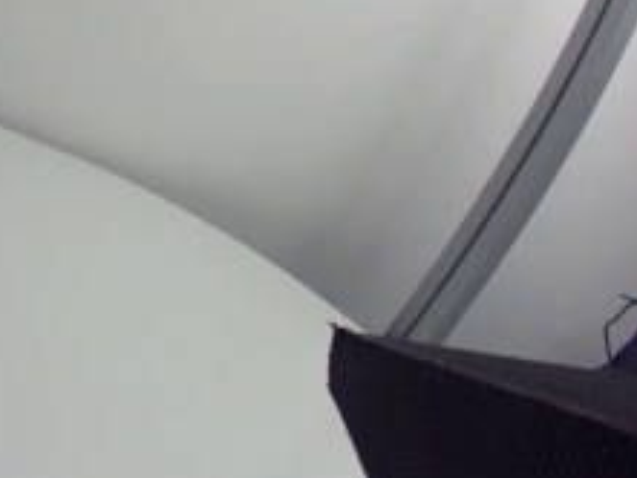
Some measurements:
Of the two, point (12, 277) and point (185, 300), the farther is point (185, 300).
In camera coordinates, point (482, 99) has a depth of 37 inches.
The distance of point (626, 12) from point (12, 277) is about 27 inches.
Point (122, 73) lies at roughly 30 inches from the camera.
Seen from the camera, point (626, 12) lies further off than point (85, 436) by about 11 inches.
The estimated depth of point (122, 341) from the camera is 19 inches.
